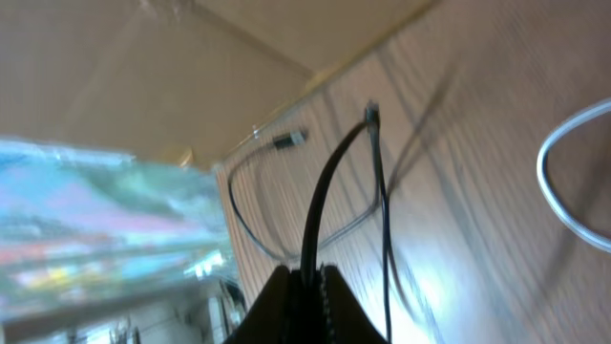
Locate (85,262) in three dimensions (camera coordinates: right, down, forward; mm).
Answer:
(-458, 184, 631)

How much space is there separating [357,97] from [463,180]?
126 millimetres

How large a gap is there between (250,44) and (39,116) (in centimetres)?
19.0

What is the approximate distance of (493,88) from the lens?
9.34 inches

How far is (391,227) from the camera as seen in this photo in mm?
274

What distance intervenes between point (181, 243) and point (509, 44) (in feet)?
2.288

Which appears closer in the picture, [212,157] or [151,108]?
[151,108]

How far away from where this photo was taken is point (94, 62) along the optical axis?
23.2cm

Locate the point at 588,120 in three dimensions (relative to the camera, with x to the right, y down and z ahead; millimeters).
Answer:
(185, -34, 202)

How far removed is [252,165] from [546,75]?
297mm

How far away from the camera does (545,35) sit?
0.724ft

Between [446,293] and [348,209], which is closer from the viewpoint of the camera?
[446,293]

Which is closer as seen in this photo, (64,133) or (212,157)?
(64,133)

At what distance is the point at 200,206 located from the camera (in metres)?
0.566

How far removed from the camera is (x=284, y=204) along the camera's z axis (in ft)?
1.143

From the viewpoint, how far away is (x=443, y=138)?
0.256 meters

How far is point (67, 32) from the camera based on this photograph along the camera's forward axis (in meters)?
0.204
